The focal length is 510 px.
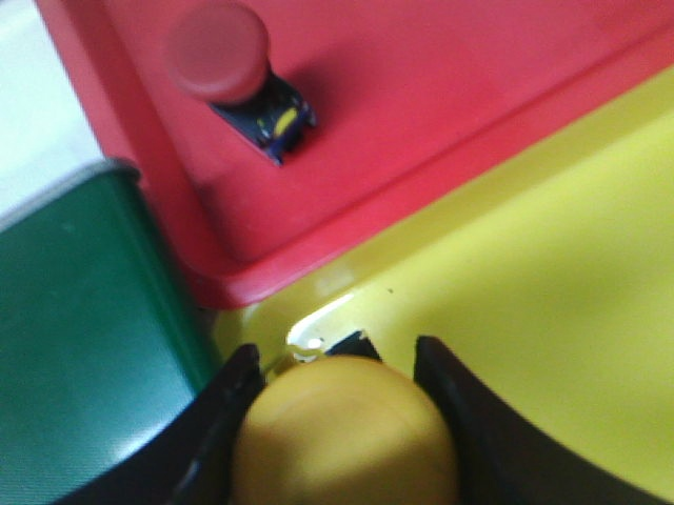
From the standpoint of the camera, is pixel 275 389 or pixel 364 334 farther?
pixel 364 334

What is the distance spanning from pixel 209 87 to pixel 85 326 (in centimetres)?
9.2

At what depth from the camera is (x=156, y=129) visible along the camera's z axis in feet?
0.84

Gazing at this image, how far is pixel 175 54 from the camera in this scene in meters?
0.19

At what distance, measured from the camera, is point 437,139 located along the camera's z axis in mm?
239

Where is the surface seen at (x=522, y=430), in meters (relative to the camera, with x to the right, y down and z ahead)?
(0.027, 0.028, 0.077)

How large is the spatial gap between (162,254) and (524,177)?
0.486 feet

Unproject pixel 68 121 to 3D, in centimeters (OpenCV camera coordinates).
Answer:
(-14.3, -6.3, 27.5)

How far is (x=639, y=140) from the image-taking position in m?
0.22

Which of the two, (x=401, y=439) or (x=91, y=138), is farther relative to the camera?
(x=91, y=138)

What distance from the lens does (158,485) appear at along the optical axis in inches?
2.60

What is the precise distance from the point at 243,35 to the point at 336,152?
0.08 metres

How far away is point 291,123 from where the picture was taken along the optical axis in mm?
224

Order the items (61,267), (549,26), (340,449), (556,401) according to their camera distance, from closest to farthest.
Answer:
(340,449), (61,267), (556,401), (549,26)

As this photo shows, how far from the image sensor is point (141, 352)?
169mm

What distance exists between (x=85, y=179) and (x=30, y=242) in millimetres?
29

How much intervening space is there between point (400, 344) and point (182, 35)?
0.15 metres

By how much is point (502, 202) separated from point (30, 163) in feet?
0.79

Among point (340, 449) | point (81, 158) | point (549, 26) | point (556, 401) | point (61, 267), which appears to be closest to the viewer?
point (340, 449)

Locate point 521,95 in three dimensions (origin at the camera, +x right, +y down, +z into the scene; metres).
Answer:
(0.083, -0.067, 0.237)

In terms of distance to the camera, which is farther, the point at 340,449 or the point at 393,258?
the point at 393,258

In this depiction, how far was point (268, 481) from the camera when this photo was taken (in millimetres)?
82

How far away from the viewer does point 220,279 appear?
0.21 m
